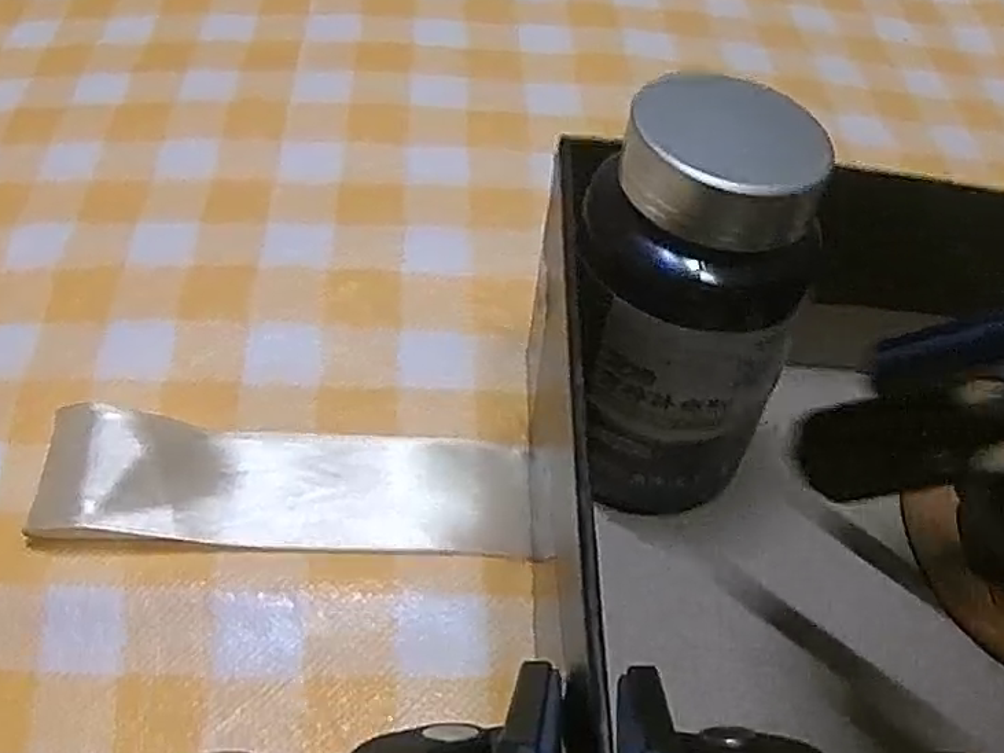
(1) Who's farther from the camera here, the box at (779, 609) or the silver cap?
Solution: the box
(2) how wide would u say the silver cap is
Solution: ~3.9 cm
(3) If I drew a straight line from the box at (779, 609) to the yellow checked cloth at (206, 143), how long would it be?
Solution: ~22.8 cm
